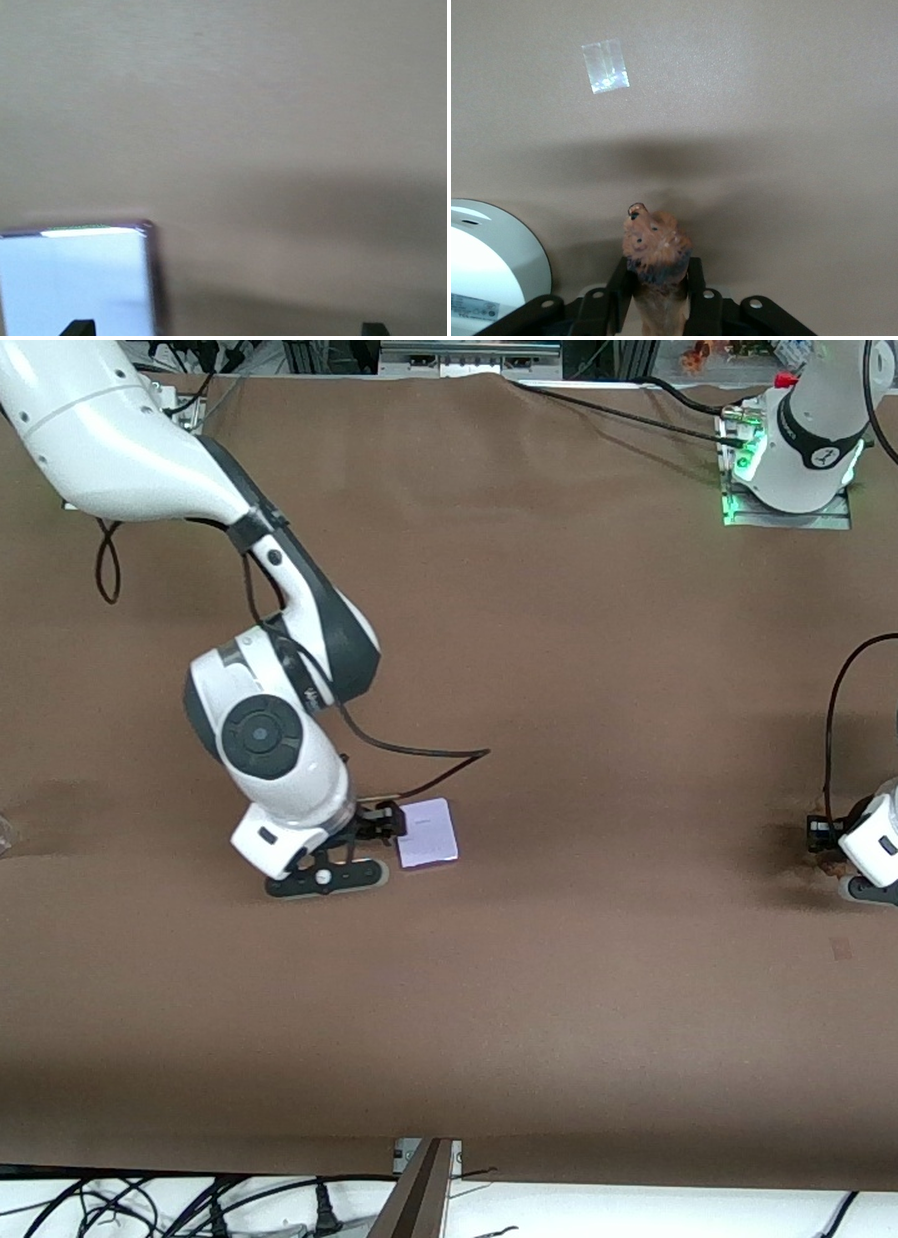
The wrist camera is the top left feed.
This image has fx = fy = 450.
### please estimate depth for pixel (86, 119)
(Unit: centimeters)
23.0 centimeters.

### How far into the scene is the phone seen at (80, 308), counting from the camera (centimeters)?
22.5 centimeters.

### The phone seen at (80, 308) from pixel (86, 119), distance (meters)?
0.092 meters.

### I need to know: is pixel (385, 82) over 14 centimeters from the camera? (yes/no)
Yes.

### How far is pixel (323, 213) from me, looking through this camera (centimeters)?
21.7 centimeters.

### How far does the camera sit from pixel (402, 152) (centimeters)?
20.8 centimeters.

